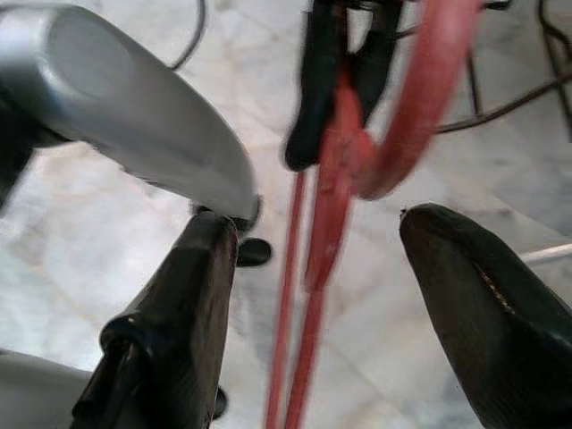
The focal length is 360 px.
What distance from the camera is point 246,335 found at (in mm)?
785

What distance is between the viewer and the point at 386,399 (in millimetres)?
750

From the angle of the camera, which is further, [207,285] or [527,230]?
[527,230]

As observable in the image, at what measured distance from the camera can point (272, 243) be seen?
2.830ft

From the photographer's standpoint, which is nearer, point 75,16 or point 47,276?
point 75,16

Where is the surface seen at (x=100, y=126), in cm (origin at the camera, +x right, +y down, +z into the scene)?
(-13.7, -6.0, 26.1)

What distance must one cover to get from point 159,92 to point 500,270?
0.280m

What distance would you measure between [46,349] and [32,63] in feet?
2.533

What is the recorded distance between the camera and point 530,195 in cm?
95.4

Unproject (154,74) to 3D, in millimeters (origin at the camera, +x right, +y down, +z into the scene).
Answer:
(-106, -106, 284)

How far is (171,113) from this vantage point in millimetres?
293

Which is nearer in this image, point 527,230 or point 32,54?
point 32,54

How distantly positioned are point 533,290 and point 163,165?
29.2 cm

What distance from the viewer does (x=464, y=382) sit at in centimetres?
7.2

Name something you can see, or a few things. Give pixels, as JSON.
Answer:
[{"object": "red hanger", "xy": [332, 206]}]

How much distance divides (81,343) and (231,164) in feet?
2.184

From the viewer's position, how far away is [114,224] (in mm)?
875

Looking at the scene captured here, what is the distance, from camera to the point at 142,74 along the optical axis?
27.5 centimetres
